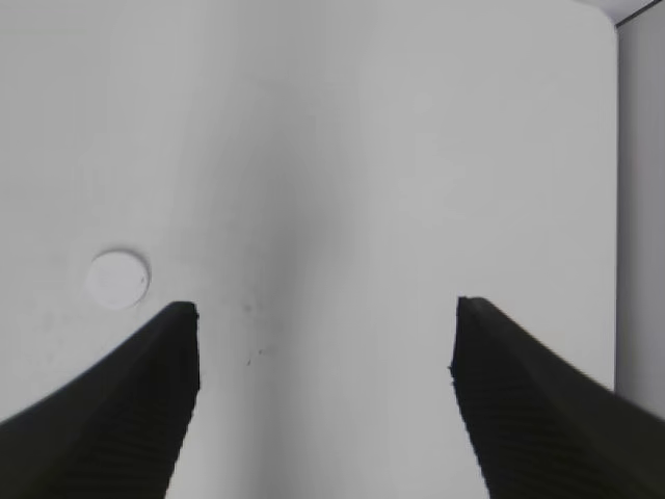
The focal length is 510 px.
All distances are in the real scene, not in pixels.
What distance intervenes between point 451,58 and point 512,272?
176mm

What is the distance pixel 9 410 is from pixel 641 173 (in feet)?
1.657

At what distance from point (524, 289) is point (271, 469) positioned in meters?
0.229

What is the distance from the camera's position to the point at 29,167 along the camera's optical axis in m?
0.328

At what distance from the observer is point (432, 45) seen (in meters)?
0.404

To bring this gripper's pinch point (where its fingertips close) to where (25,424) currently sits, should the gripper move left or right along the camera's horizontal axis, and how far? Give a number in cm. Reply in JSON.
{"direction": "left", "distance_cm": 4.2}

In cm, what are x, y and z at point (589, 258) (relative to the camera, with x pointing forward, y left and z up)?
(41.7, -20.7, -2.2)

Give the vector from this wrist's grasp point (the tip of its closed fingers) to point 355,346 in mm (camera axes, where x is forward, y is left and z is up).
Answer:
(245, -16, -58)

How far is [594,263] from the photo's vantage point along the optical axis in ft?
1.369

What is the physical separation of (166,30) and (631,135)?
1.267 ft

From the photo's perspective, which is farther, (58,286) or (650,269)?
(650,269)

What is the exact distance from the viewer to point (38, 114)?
33.3cm

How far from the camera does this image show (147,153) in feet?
1.135

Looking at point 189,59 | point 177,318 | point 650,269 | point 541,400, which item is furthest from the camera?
point 650,269

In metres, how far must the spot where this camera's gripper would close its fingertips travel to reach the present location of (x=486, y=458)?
0.042

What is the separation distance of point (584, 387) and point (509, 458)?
2.2 cm

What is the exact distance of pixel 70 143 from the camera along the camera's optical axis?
33.5cm

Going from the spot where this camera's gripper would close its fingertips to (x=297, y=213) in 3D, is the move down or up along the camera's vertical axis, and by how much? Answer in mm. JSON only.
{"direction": "up", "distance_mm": 38}

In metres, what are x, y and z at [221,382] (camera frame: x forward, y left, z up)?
(0.344, 0.076, -0.102)

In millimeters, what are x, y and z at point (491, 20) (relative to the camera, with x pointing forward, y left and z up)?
(419, -128, 171)

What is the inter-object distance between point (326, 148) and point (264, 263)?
0.096 meters

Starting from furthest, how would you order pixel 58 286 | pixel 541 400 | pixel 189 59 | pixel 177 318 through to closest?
pixel 189 59 > pixel 58 286 > pixel 177 318 > pixel 541 400

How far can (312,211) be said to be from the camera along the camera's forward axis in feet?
1.208

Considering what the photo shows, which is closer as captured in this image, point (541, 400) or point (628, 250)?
point (541, 400)

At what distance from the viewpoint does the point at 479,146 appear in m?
0.404

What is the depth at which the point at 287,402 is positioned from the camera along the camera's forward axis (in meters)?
0.352
